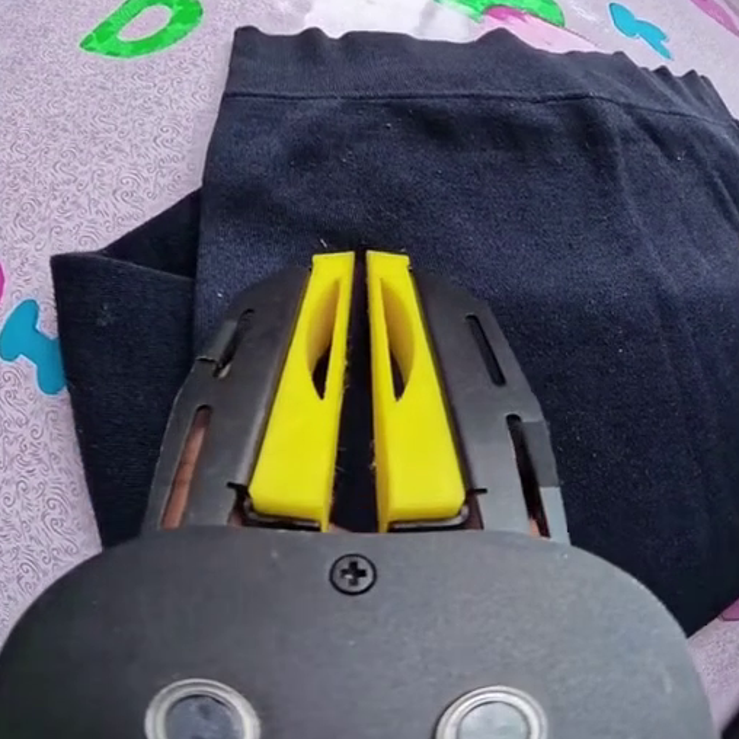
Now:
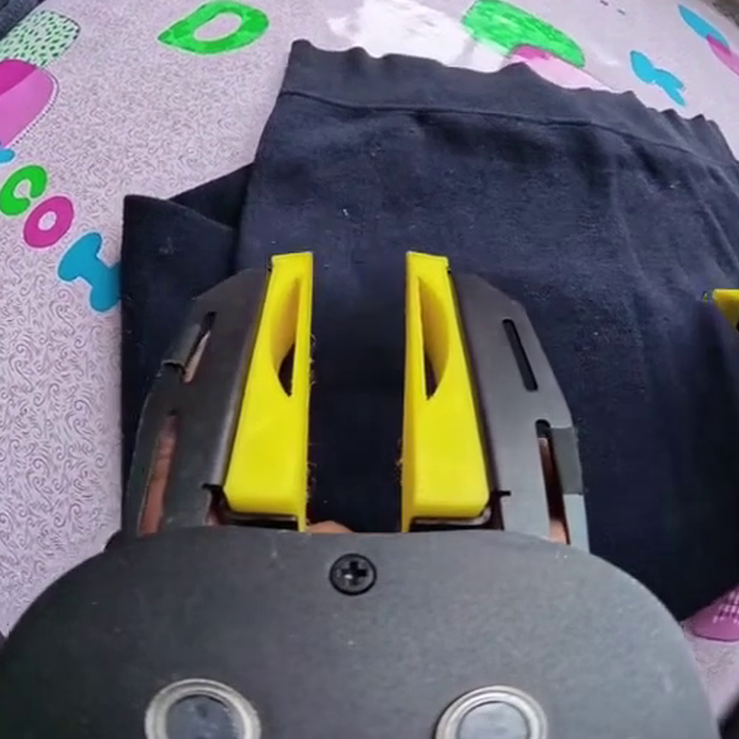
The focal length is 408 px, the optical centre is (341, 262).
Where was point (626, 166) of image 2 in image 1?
[630, 141]
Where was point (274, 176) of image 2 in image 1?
[228, 205]
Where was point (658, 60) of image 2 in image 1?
[637, 11]
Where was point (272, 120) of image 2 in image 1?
[219, 130]
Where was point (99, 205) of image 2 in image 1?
[30, 264]
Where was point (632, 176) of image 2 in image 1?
[638, 152]
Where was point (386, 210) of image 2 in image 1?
[369, 229]
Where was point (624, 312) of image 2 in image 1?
[649, 318]
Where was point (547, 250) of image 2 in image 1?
[558, 255]
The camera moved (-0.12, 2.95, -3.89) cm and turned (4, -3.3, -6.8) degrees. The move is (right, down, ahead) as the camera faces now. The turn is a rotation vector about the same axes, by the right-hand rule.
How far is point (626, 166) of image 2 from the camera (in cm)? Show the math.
In image 1: (630, 141)
Lens distortion: too large to triangulate
Estimated depth: about 25.9 cm
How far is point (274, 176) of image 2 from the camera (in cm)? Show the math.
In image 1: (228, 205)
Lens distortion: small
Corrected for the turn = (228, 205) rotated by (-4, 3.3, 6.8) degrees = (259, 223)
Disparity in y = 223 - 176 = 47 px
Pixels from centre = 223 - 262 = -39 px
Depth = (focal length * move down - pixels from centre * move ahead) / disparity = (408 * 2.95 - (-39) * (-3.89)) / 47 = (1203.6 - 151.71) / 47 = 1051.89 / 47 = 22.4 cm
